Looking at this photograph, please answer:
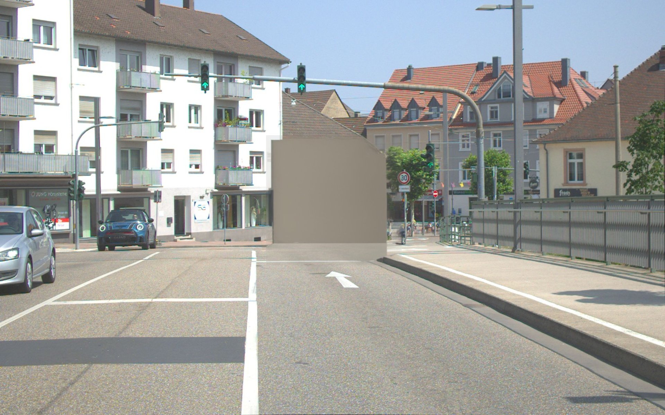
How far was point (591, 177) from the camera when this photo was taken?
73.1 m

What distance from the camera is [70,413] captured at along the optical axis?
8.22 m

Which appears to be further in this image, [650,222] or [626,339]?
[650,222]

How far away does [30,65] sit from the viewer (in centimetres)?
6018

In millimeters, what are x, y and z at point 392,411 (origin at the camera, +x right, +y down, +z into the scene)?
(436, 1463, 8379)

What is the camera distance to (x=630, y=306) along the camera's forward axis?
14.4 m

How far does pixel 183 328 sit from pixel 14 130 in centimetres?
4838

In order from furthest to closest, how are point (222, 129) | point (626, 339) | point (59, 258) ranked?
1. point (222, 129)
2. point (59, 258)
3. point (626, 339)

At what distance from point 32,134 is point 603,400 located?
54.5 metres

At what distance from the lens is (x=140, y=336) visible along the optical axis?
12.7m

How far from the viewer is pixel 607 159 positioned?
7195 centimetres

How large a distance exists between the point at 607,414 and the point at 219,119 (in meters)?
68.2

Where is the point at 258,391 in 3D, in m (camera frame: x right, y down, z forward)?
(-0.56, 1.45, 9.18)

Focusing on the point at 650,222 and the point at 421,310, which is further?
the point at 650,222

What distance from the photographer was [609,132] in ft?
237

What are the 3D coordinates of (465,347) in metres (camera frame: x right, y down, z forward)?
(1.37, 1.45, 12.04)

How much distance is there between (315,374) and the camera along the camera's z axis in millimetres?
10023

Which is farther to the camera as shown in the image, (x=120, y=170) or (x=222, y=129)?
(x=222, y=129)

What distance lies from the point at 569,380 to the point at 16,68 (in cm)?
5335

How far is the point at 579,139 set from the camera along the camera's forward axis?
72640 mm

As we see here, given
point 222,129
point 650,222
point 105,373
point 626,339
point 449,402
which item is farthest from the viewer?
point 222,129

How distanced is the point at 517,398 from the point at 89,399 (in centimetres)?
320

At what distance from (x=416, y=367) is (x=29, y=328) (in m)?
5.27
